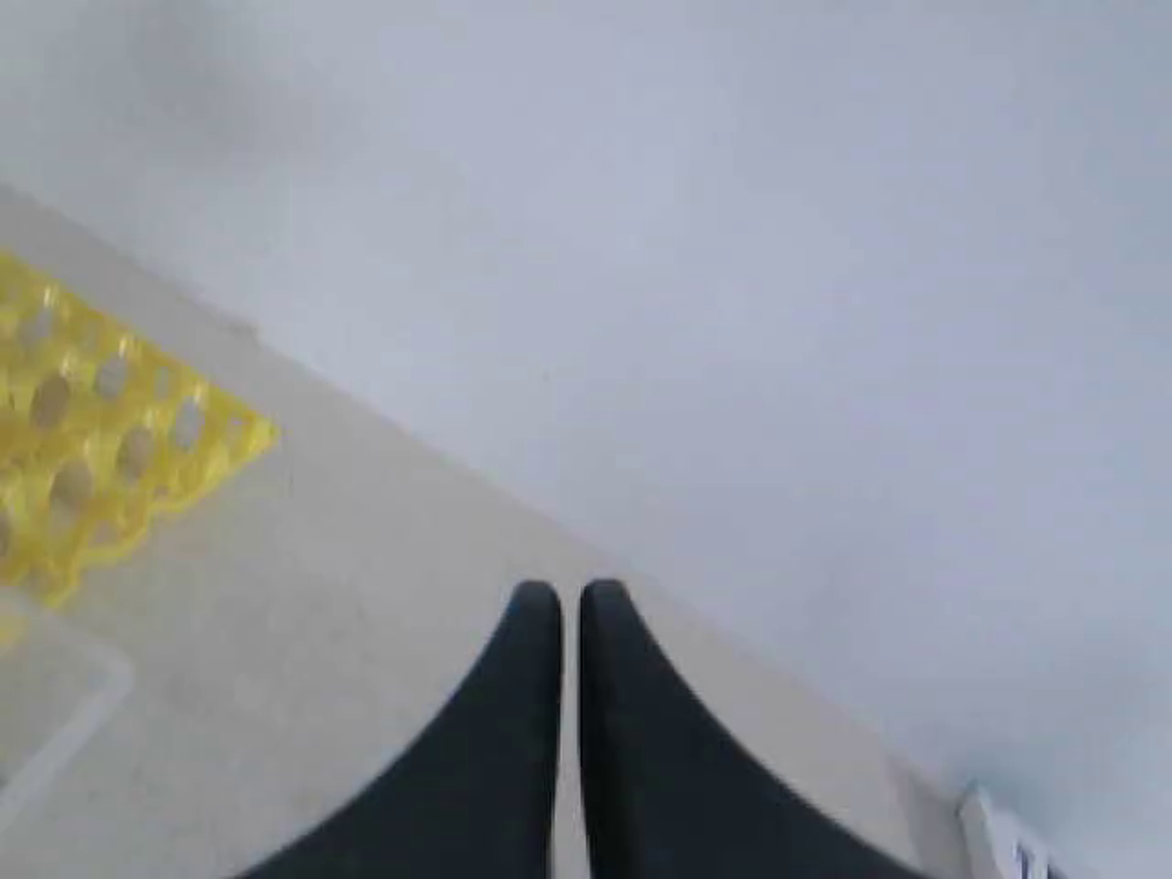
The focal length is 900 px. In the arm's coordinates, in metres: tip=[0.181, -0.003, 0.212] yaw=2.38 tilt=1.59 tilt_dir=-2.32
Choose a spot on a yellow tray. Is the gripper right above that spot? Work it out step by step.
Yellow tray: at (101, 440)
Spot straight below the gripper: below the picture
Gap right in the picture ~ -0.150 m
Gap up in the picture ~ 0.318 m
Picture right, in the arm's axes = (cos(yaw), sin(yaw)) = (cos(2.38), sin(2.38)) = (-0.724, 0.690)
Picture up, in the arm's axes = (-sin(yaw), cos(yaw)) = (-0.690, -0.724)
Move = gap right * picture right + gap up * picture up = -0.150 * (-0.724, 0.690) + 0.318 * (-0.690, -0.724) = (-0.111, -0.334) m
New position = tip + move = (0.181, -0.003) + (-0.111, -0.334) = (0.070, -0.337) m
Length of the move = sqrt((-0.111)**2 + (-0.334)**2) = 0.352 m
Lined up (within 0.02 m)? 0.352 >= 0.02, so no
